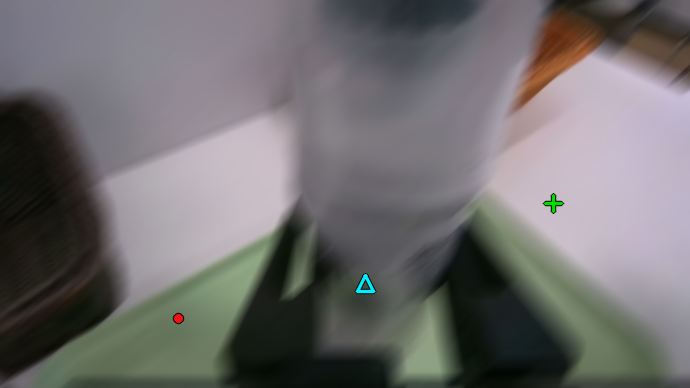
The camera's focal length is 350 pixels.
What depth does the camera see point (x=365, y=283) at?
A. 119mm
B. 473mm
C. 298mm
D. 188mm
A
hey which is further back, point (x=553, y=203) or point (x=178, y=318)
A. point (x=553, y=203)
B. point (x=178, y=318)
A
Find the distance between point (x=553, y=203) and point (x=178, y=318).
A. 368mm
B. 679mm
A
